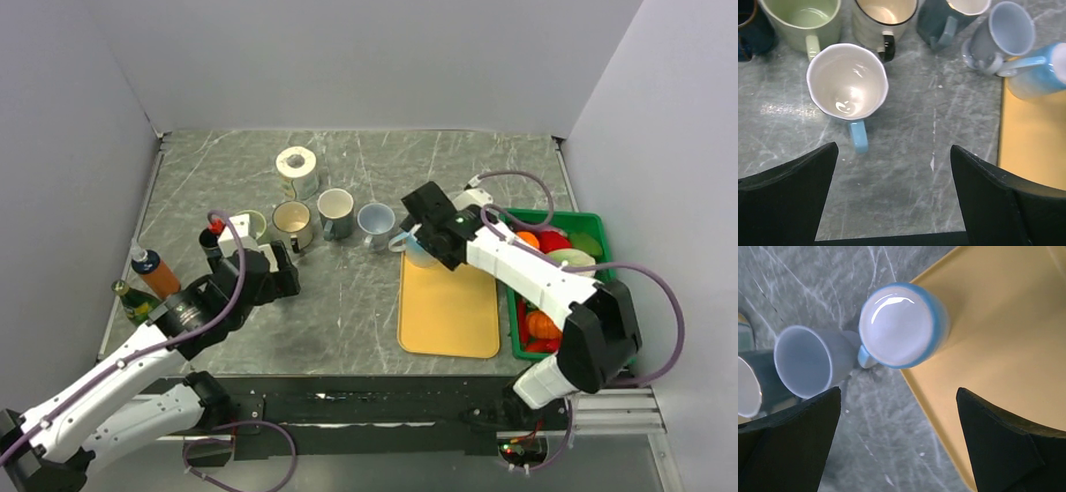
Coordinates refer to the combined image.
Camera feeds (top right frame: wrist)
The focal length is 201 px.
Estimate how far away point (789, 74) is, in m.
0.296
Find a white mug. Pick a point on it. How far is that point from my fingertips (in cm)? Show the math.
Where the fingertips would meet: at (893, 148), depth ≈ 14.9 cm
White mug: at (847, 82), depth ≈ 27.8 cm
Ahead = object depth - fingertip depth = 27.8 - 14.9 = 12.9 cm
Right of the fingertips ≈ -6.9 cm
Down from the fingertips ≈ -7.6 cm
Distance = sqrt(ahead^2 + right^2 + down^2) = sqrt(12.9^2 + (-6.9)^2 + (-7.6)^2) = 16.5 cm
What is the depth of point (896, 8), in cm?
32.3
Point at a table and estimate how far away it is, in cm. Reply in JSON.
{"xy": [912, 195], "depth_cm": 33.1}
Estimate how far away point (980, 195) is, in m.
0.092
